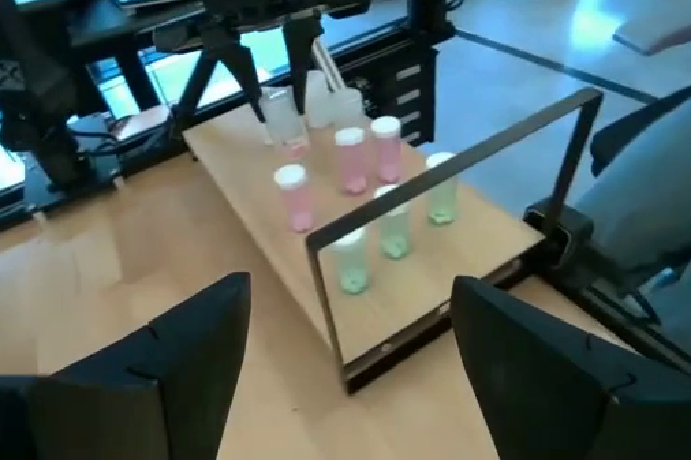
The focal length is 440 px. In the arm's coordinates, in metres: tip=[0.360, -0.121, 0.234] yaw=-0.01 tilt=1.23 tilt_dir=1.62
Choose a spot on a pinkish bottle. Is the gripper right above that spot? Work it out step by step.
Pinkish bottle: at (291, 179)
Going straight down, the gripper lands: below the picture
Gap right in the picture ≈ -0.049 m
Gap up in the picture ≈ 0.237 m
Picture right, in the arm's axes = (cos(yaw), sin(yaw)) = (cos(-0.01), sin(-0.01)) = (1.000, -0.010)
Picture up, in the arm's axes = (-sin(yaw), cos(yaw)) = (0.010, 1.000)
Move = gap right × picture right + gap up × picture up = -0.049 × (1.000, -0.010) + 0.237 × (0.010, 1.000) = (-0.047, 0.237) m
New position = tip + move = (0.360, -0.121) + (-0.047, 0.237) = (0.313, 0.116) m
Distance to move = √((-0.047)² + 0.237²) = 0.242 m
Lined up (within 0.02 m)? 0.242 ≥ 0.02, so no
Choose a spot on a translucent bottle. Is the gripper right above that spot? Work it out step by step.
Translucent bottle: at (355, 288)
Going straight down, the gripper lands: below the picture
Gap right in the picture ≈ -0.008 m
Gap up in the picture ≈ 0.163 m
Picture right, in the arm's axes = (cos(yaw), sin(yaw)) = (cos(-0.01), sin(-0.01)) = (1.000, -0.010)
Picture up, in the arm's axes = (-sin(yaw), cos(yaw)) = (0.010, 1.000)
Move = gap right × picture right + gap up × picture up = -0.008 × (1.000, -0.010) + 0.163 × (0.010, 1.000) = (-0.006, 0.163) m
New position = tip + move = (0.360, -0.121) + (-0.006, 0.163) = (0.354, 0.042) m
Distance to move = √((-0.006)² + 0.163²) = 0.163 m
Lined up (within 0.02 m)? 0.163 ≥ 0.02, so no
